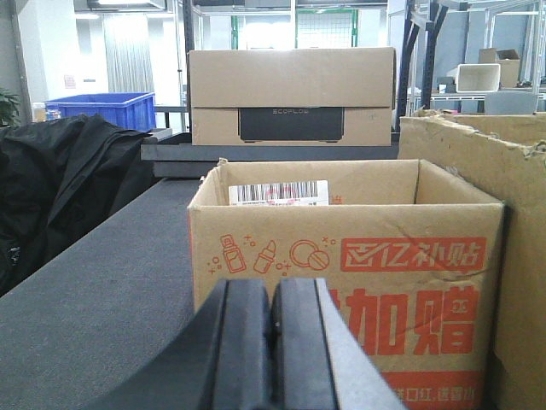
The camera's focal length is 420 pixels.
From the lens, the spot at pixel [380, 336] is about 28.2 cm away.
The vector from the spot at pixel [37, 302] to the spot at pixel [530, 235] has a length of 47.0 cm.
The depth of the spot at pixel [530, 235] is 24.5 cm.
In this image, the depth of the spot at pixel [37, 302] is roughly 47.2 cm.
